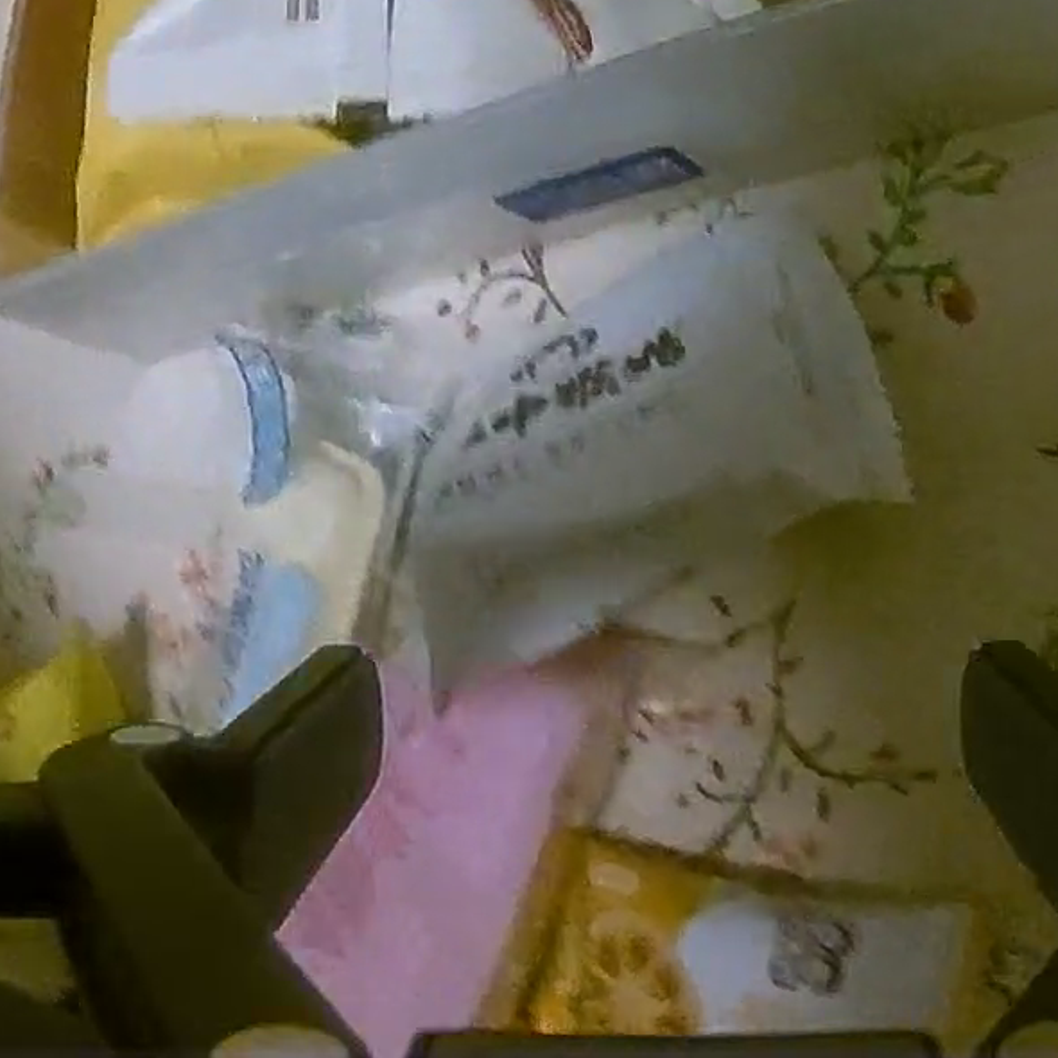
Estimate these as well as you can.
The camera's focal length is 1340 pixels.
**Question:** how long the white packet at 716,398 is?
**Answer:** 72mm

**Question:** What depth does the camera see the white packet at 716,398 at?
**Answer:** 178mm

